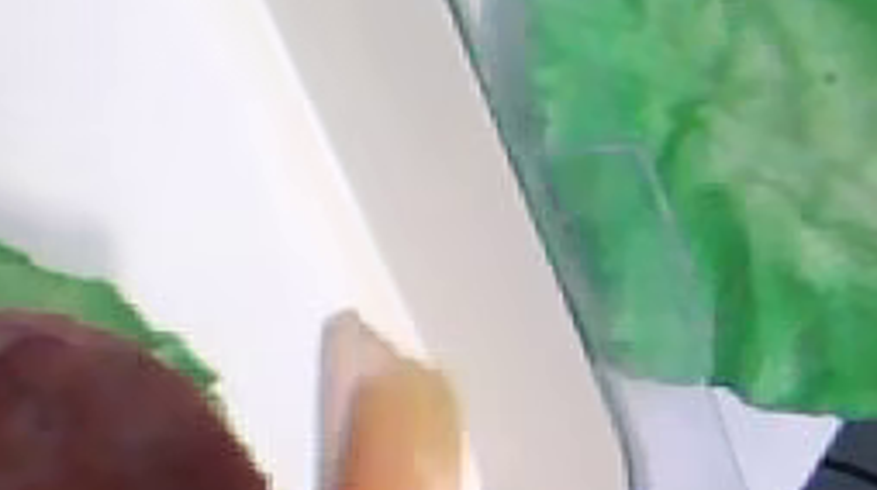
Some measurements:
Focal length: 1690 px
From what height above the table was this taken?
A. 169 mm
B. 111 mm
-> A.
